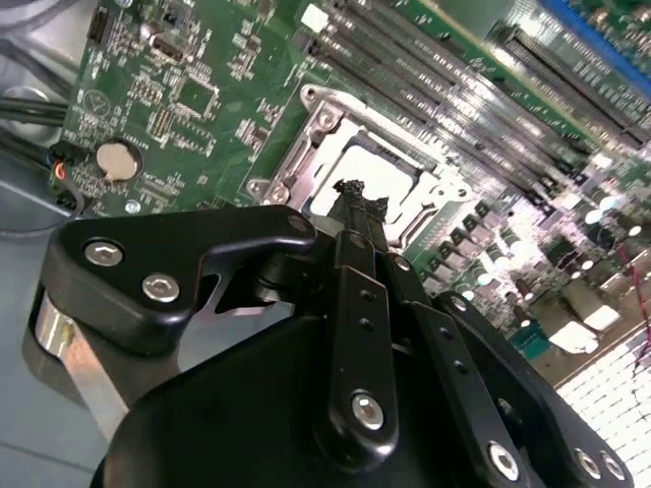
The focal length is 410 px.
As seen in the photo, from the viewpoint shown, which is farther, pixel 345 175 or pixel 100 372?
pixel 345 175

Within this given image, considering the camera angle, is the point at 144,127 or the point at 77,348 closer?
the point at 77,348

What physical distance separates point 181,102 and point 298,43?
6.7 centimetres

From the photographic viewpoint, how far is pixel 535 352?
0.260 meters

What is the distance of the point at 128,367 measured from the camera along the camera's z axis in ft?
0.221

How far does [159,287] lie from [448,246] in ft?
0.614

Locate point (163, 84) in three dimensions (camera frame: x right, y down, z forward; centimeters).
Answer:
(-7.5, -7.3, 18.7)

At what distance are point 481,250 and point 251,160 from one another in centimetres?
13.8

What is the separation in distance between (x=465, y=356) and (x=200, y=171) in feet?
0.546

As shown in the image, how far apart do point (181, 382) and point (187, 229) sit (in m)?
0.038

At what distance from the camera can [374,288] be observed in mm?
97

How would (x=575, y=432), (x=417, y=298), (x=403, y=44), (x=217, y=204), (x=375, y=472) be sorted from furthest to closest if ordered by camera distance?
(x=217, y=204)
(x=403, y=44)
(x=417, y=298)
(x=575, y=432)
(x=375, y=472)

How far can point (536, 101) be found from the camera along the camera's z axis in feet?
0.566

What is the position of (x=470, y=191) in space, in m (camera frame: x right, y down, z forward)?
(0.078, -0.027, 0.213)

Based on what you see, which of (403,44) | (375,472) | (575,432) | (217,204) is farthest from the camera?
(217,204)

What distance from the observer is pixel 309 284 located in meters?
0.111

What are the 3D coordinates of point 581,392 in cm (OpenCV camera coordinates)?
(14.8, 8.7, 23.0)

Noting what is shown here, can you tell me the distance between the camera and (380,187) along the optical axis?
204 mm

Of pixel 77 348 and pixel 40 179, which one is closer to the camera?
pixel 77 348

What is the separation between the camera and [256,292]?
0.355 feet

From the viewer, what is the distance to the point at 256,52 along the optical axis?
18.0cm

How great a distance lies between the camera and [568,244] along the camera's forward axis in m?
0.225
